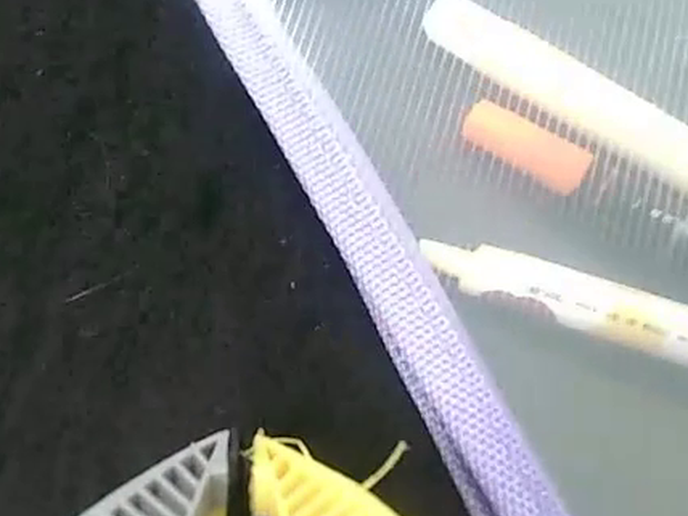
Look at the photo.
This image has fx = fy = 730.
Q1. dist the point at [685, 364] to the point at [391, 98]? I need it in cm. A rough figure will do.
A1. 9 cm

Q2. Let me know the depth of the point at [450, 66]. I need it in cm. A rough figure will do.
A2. 17 cm

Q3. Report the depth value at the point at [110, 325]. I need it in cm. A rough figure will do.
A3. 15 cm

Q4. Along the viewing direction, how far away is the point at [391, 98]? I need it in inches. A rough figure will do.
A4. 7 in

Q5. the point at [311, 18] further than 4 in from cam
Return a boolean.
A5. True

